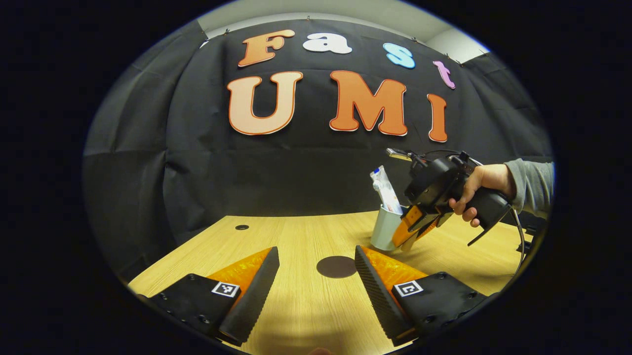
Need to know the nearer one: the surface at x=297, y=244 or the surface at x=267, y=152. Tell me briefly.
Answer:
The surface at x=297, y=244, I think.
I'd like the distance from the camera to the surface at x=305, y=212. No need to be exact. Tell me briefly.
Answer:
About 693 mm from the camera.
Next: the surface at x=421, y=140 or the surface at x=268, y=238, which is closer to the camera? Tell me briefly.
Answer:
Going with the surface at x=268, y=238.
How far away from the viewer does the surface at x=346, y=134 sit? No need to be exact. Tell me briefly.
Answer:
About 613 mm.
